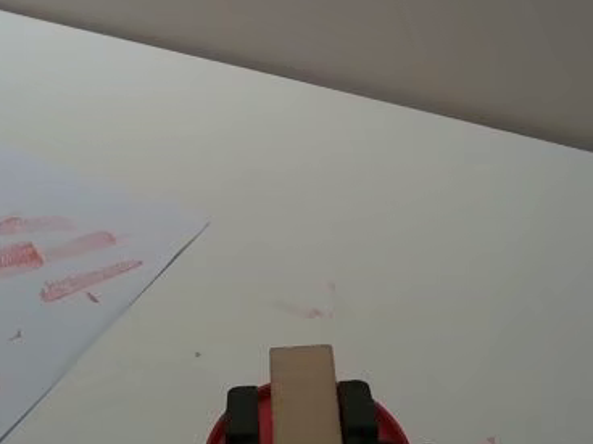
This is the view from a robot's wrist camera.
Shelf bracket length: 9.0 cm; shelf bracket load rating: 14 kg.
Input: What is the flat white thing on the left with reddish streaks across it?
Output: It looks like a sheet of paper with red marks on it.
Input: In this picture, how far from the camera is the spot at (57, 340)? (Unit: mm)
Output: 241 mm
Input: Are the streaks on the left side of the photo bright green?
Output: No, the streaks there are a faded red.
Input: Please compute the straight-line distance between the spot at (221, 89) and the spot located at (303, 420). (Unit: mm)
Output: 291 mm
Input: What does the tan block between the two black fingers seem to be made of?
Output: It seems to be made of wood, though cardboard or something similar is possible.
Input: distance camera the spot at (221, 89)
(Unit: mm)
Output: 407 mm
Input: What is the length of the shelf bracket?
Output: The shelf bracket is 9.0 cm long.
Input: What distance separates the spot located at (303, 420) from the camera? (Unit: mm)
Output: 153 mm
